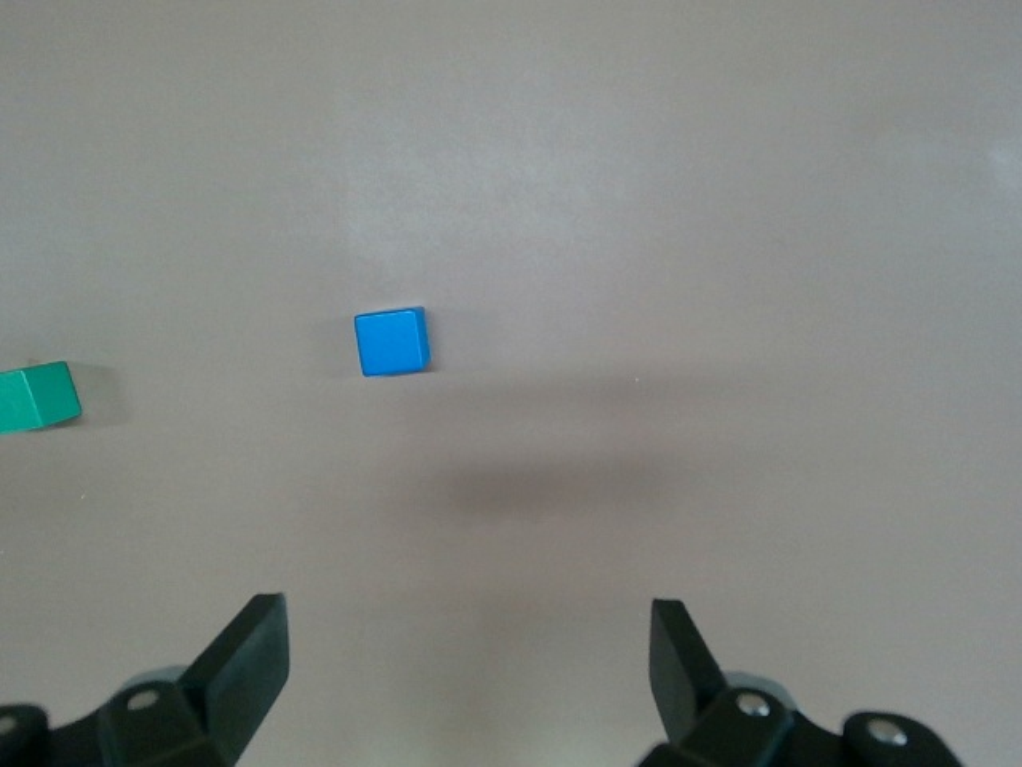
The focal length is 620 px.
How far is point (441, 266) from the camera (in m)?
0.531
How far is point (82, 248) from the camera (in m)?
0.528
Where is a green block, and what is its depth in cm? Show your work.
Position in the image: (37, 395)
Edge pixels: (30, 368), (41, 425)
Apparent span = √((41 - 30)² + (425 - 368)²) = 58 px
Physical span ≈ 4.8 cm
Depth = focal length × physical span / apparent span = 620 × 4.8 / 58 = 51.3 cm
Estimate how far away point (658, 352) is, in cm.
54.4
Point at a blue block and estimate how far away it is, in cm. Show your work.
Position in the image: (392, 336)
Edge pixels: (359, 347), (427, 337)
Apparent span = √((427 - 359)² + (347 - 337)²) = 69 px
Physical span ≈ 5.5 cm
Depth = focal length × physical span / apparent span = 620 × 5.5 / 69 = 49.4 cm
